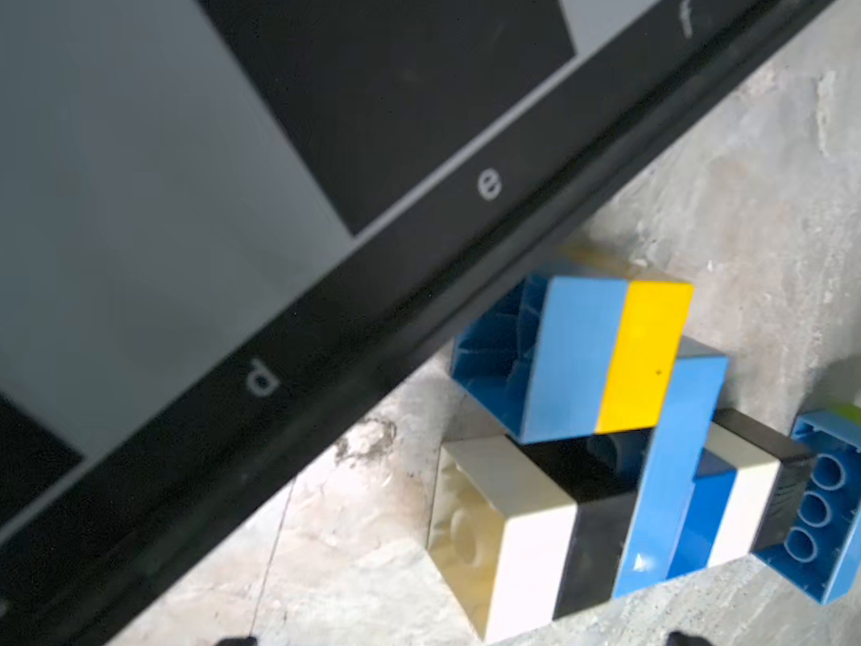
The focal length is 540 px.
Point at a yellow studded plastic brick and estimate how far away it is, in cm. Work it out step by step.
Position in the image: (658, 300)
Edges: (628, 429), (662, 281)
Size in pixels = sqrt((662 - 628)^2 + (429 - 281)^2) = 152 px
Real size ≈ 3.2 cm
Depth = focal length * real size / size in pixels = 540 * 3.2 / 152 = 11.4 cm
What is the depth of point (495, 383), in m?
0.127
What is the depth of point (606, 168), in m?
0.082
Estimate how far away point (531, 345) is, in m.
0.114
